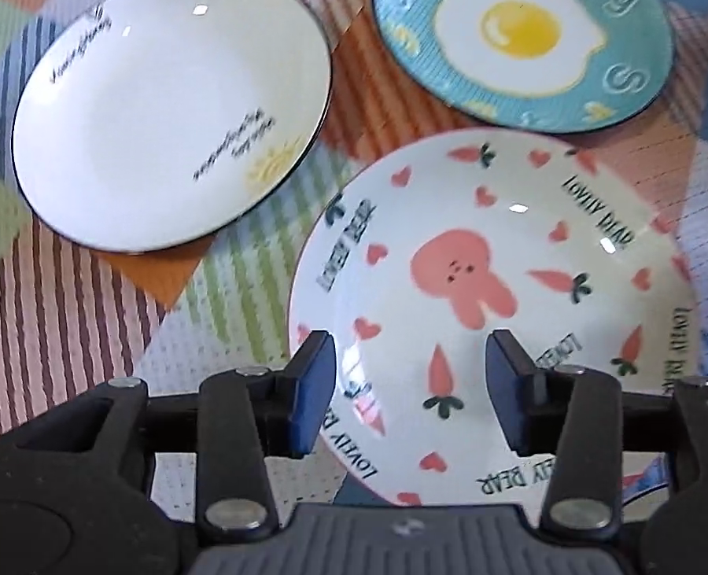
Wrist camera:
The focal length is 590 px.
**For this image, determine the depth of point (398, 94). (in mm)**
345

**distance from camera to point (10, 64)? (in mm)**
374

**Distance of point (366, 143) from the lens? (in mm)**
336

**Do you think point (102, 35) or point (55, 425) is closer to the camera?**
point (55, 425)

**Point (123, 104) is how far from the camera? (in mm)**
348

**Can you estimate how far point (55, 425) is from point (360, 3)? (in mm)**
364

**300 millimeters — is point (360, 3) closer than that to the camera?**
nope

